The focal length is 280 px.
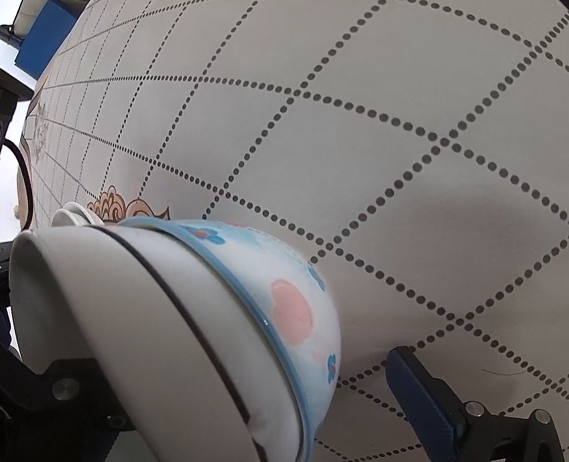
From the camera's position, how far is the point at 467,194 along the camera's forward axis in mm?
76

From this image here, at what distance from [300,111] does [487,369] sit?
0.119 meters

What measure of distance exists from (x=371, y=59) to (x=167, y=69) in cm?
11.5

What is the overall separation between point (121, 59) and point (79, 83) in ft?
0.353

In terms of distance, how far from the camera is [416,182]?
0.277ft

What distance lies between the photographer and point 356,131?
92 millimetres

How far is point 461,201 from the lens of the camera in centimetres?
7.7

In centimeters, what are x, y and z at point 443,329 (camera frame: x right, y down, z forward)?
(5.7, 3.3, 8.5)

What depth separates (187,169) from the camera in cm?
13.8

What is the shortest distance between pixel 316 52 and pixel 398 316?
0.338 feet

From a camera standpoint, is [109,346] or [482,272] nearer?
[109,346]

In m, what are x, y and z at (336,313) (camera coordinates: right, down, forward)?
(0.021, 0.032, 0.106)

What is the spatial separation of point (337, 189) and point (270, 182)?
0.029 m

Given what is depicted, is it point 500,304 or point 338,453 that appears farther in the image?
point 338,453

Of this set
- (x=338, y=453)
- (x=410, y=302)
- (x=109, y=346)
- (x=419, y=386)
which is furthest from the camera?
(x=338, y=453)

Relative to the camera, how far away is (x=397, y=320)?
0.095 meters

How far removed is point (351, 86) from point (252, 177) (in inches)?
2.16

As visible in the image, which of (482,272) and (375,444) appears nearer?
(482,272)

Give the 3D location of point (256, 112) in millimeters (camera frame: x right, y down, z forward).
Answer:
(-11, -50, 111)

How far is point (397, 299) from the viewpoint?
94mm

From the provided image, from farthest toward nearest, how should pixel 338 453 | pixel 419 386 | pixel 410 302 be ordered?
pixel 338 453 > pixel 410 302 > pixel 419 386

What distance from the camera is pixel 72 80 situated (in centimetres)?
22.4

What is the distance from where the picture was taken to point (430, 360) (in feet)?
0.292
